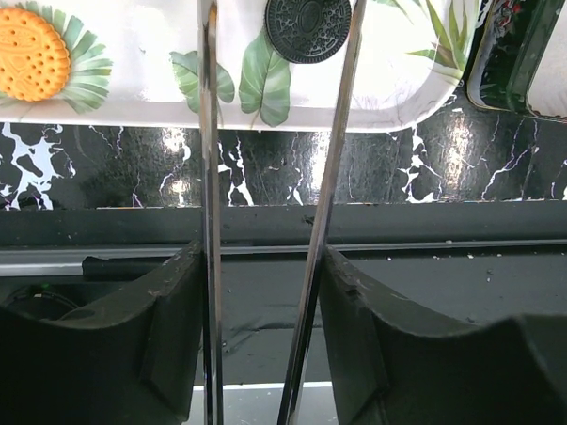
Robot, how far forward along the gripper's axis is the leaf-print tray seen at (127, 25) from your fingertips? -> around 12cm
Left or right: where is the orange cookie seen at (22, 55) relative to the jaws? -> left
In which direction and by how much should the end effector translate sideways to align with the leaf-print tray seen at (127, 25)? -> left by 8cm
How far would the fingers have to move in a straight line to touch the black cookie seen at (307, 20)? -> around 13cm
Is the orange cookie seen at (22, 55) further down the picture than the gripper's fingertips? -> no
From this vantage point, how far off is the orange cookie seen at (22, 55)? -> around 20cm
